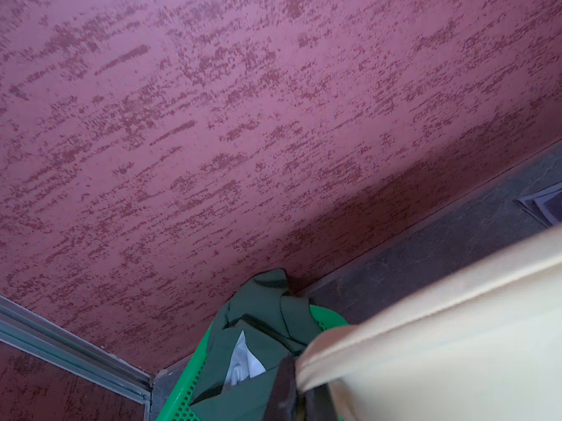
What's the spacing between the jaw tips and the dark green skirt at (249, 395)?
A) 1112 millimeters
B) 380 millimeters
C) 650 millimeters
B
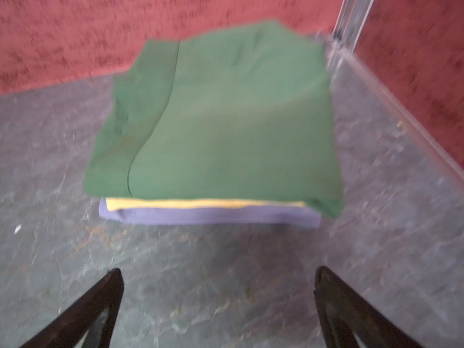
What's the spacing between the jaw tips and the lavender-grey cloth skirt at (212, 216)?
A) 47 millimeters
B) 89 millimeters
B
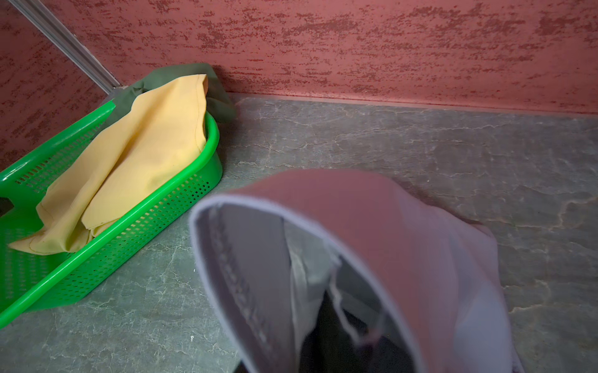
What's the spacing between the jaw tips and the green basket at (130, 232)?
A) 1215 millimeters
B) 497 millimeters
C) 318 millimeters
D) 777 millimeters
C
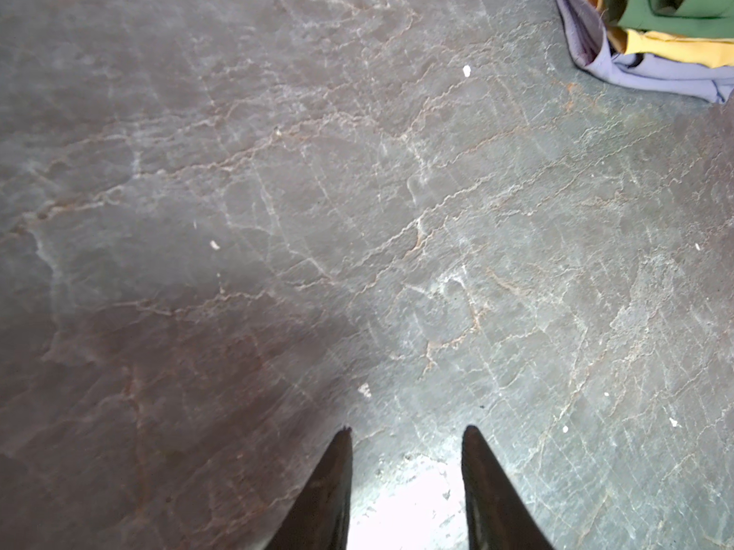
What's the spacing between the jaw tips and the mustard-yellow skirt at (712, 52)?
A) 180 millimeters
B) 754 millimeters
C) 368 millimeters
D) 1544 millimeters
C
